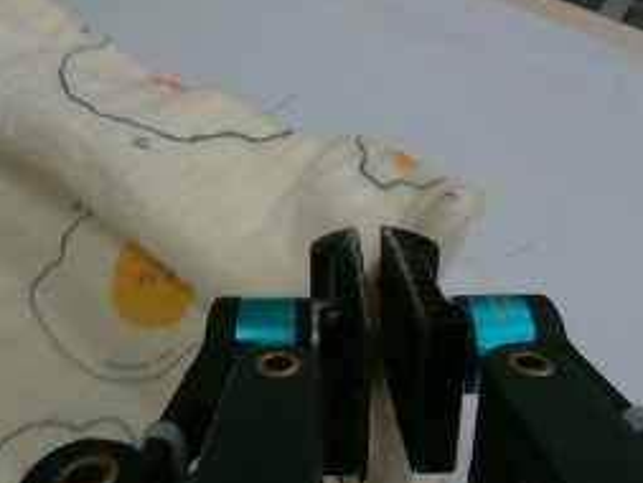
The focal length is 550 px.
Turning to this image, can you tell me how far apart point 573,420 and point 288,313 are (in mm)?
39

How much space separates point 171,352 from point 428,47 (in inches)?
8.80

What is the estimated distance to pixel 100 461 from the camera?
0.175 feet

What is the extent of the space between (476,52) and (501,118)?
5.8cm

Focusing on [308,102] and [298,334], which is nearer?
[298,334]

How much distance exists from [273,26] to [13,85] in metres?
0.186

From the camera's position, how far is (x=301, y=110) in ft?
0.881

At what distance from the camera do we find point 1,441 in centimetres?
15.9

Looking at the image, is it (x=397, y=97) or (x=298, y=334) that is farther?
(x=397, y=97)

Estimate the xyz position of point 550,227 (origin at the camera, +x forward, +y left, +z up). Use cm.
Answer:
(22.8, -9.4, 0.6)

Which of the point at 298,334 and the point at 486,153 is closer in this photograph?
the point at 298,334

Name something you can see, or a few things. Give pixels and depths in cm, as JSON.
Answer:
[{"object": "cloth", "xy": [158, 166], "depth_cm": 12.9}]

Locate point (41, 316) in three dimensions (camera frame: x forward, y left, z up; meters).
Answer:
(0.187, 0.096, -0.026)

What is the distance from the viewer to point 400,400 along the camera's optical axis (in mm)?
85

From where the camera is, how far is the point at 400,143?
0.844 ft

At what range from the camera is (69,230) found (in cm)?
21.2

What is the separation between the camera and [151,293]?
0.639 ft

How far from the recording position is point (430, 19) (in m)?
0.331
